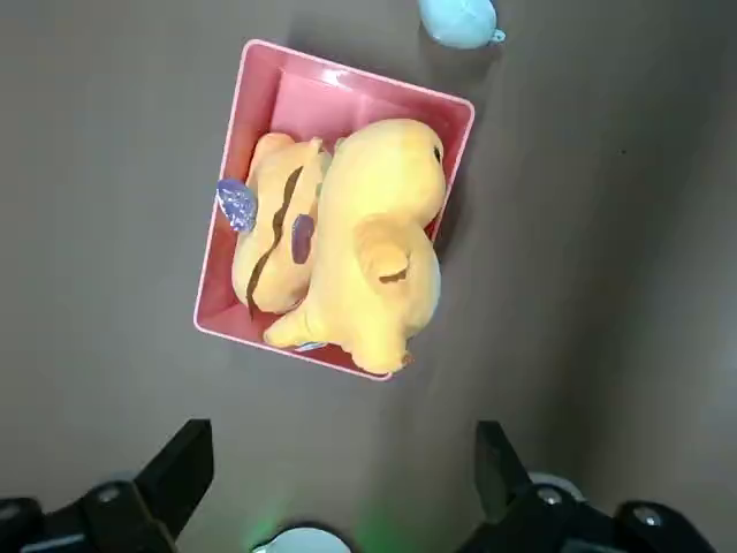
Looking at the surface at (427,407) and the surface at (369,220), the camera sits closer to the surface at (369,220).
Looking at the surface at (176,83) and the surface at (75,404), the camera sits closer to the surface at (176,83).
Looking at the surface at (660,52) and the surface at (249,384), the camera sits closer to the surface at (660,52).
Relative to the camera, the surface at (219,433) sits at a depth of 67.3 centimetres.
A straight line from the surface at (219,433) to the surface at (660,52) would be 77.0 centimetres long.
